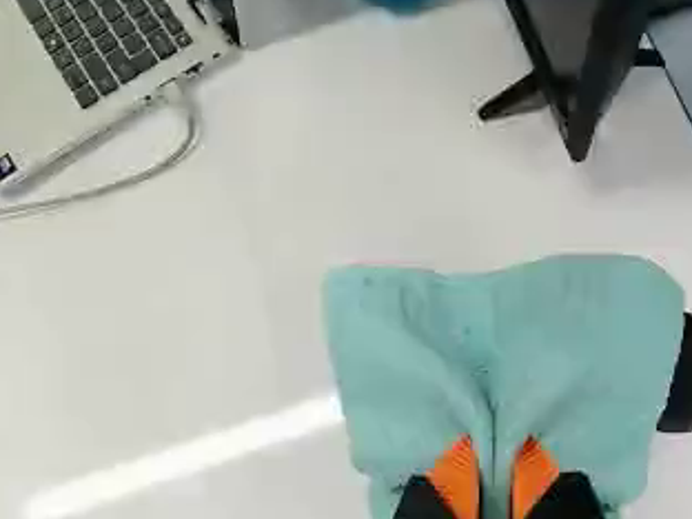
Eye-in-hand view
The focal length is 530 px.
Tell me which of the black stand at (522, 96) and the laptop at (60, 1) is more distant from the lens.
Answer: the laptop
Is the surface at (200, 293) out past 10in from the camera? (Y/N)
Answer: Y
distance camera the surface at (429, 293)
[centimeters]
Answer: 23.3cm
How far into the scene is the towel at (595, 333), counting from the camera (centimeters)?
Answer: 20.1cm
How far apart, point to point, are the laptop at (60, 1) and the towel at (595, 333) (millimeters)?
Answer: 535mm
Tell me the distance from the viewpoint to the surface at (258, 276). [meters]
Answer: 0.431m
